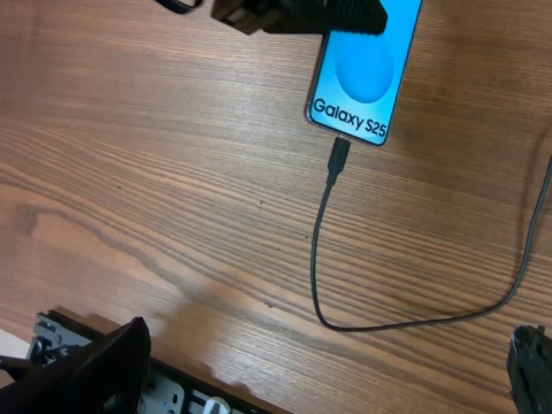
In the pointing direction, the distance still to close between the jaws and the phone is 8.4 inches.
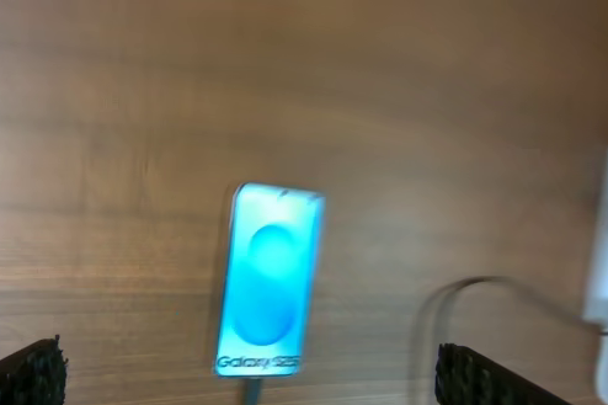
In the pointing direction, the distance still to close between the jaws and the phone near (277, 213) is 8.0 inches.
